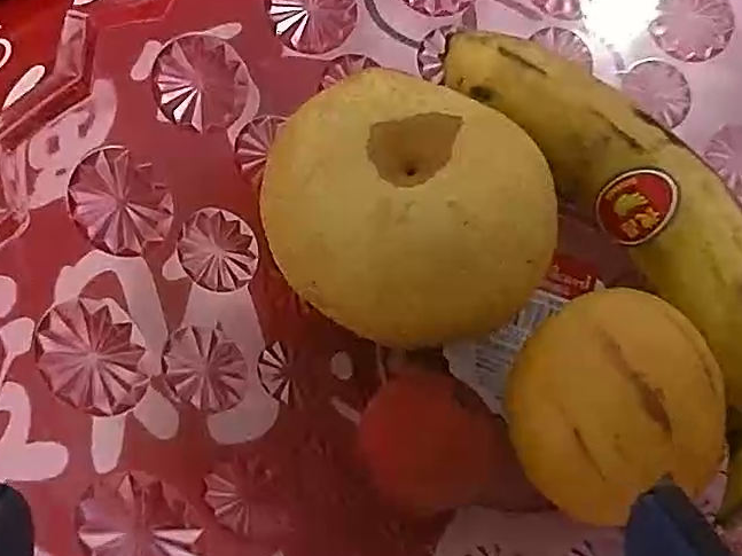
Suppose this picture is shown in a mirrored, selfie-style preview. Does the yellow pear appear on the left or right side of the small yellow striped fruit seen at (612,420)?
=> right
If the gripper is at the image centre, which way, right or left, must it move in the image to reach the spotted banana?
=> right
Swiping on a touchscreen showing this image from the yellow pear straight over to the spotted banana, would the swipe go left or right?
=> right
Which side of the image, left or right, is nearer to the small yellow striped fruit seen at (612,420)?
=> right
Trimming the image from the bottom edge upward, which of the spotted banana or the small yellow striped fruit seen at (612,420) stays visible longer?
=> the spotted banana
